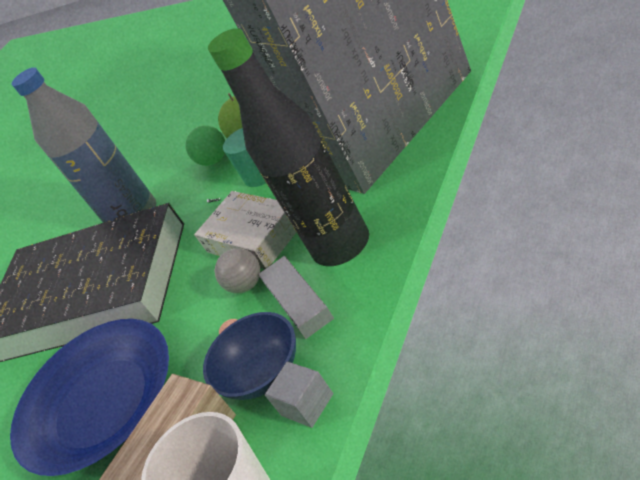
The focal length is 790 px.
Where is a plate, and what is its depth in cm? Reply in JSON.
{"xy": [89, 397], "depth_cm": 73.5}
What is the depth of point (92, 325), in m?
0.79
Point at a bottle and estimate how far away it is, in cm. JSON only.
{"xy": [82, 150], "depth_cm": 83.8}
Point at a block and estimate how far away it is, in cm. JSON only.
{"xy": [299, 394], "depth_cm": 59.6}
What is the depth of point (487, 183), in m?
1.66
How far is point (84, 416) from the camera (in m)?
0.72
